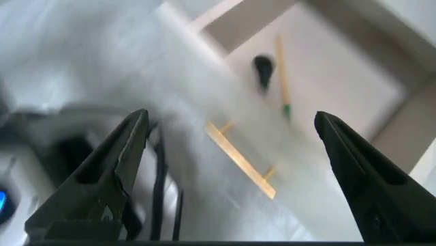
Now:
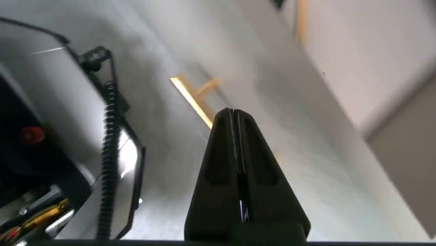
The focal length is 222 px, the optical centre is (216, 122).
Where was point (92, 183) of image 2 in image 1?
[143, 220]
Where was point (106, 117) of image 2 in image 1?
[156, 165]
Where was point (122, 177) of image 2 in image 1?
[166, 214]
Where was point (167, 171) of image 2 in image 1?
[198, 224]
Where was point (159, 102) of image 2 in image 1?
[191, 162]
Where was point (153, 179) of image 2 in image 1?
[186, 233]
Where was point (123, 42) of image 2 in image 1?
[164, 118]
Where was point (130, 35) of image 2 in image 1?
[169, 112]
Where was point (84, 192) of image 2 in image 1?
[136, 229]
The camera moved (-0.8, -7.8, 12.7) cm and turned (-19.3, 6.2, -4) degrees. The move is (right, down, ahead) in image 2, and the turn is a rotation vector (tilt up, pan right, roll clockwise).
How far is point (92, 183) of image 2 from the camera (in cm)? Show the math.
In image 1: (143, 220)
Lens distortion: small
Without the rotation = (143, 220) rotated by (19.3, -6.2, 4) degrees = (118, 136)
Parallax in y = 136 - 183 = -47 px
Pixels from centre = 136 - 122 = 14 px
Depth = (focal length * move down - pixels from centre * move ahead) / parallax = (222 * (-7.8) - 14 * 12.7) / (-47) = (-1731.6 - 177.8) / (-47) = -1909.4 / (-47) = 40.6 cm
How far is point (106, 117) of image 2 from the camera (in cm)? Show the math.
In image 1: (156, 165)
Lens distortion: small
Without the rotation = (156, 165) rotated by (19.3, -6.2, 4) degrees = (129, 84)
Parallax in y = 84 - 117 = -33 px
Pixels from centre = 84 - 122 = -38 px
Depth = (focal length * move down - pixels from centre * move ahead) / parallax = (222 * (-7.8) - (-38) * 12.7) / (-33) = (-1731.6 - (-482.6)) / (-33) = -1249 / (-33) = 37.8 cm
